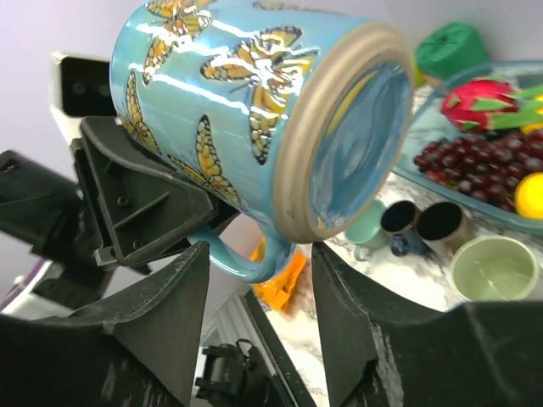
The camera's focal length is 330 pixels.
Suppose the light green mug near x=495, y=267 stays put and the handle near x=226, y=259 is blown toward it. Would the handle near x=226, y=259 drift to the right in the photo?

yes

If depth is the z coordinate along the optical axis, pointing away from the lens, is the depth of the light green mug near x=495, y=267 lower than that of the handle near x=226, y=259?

no

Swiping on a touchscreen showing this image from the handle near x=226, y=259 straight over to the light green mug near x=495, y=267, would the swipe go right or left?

right

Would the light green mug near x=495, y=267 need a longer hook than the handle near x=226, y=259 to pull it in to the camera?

yes

